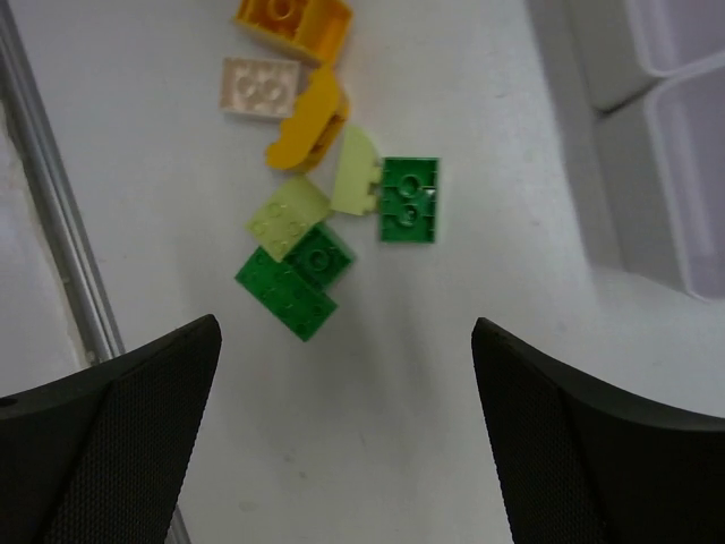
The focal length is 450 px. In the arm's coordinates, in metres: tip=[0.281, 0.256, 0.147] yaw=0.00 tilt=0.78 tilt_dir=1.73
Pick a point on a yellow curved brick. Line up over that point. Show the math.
Yellow curved brick: pixel (308, 133)
Going straight down, the gripper lands at: (387, 280)
Offset right in the picture ≈ -0.041 m
Offset up in the picture ≈ 0.085 m
Picture right, in the arm's axes = (cos(yaw), sin(yaw)) = (cos(0.00), sin(0.00)) = (1.000, 0.000)
Picture up, in the arm's axes = (-sin(yaw), cos(yaw)) = (0.000, 1.000)
Move = offset right * picture right + offset up * picture up = -0.041 * (1.000, 0.000) + 0.085 * (0.000, 1.000) = (-0.041, 0.085) m
Target = tip + move = (0.281, 0.256) + (-0.041, 0.085) = (0.240, 0.341) m
Distance to move = sqrt((-0.041)^2 + 0.085^2) = 0.094 m
Lined up to begin with (within 0.02 m)? 0.094 >= 0.02, so no
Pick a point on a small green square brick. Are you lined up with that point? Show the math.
Small green square brick: pixel (300, 306)
Going straight down, the gripper lands at: (387, 280)
Offset right in the picture ≈ -0.054 m
Offset up in the picture ≈ -0.017 m
Picture right, in the arm's axes = (cos(yaw), sin(yaw)) = (cos(0.00), sin(0.00)) = (1.000, 0.000)
Picture up, in the arm's axes = (-sin(yaw), cos(yaw)) = (0.000, 1.000)
Move = offset right * picture right + offset up * picture up = -0.054 * (1.000, 0.000) + (-0.017) * (0.000, 1.000) = (-0.054, -0.017) m
Target = tip + move = (0.281, 0.256) + (-0.054, -0.017) = (0.227, 0.239) m
Distance to move = sqrt((-0.054)^2 + (-0.017)^2) = 0.057 m
Lined up (within 0.02 m)? 0.057 >= 0.02, so no
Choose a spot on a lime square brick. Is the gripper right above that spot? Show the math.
Lime square brick: pixel (280, 223)
Going straight down, the gripper lands at: (387, 280)
Offset right in the picture ≈ -0.063 m
Offset up in the picture ≈ 0.035 m
Picture right, in the arm's axes = (cos(yaw), sin(yaw)) = (cos(0.00), sin(0.00)) = (1.000, 0.000)
Picture up, in the arm's axes = (-sin(yaw), cos(yaw)) = (0.000, 1.000)
Move = offset right * picture right + offset up * picture up = -0.063 * (1.000, 0.000) + 0.035 * (0.000, 1.000) = (-0.063, 0.035) m
Target = tip + move = (0.281, 0.256) + (-0.063, 0.035) = (0.218, 0.291) m
Distance to move = sqrt((-0.063)^2 + 0.035^2) = 0.072 m
Lined up (within 0.02 m)? 0.072 >= 0.02, so no
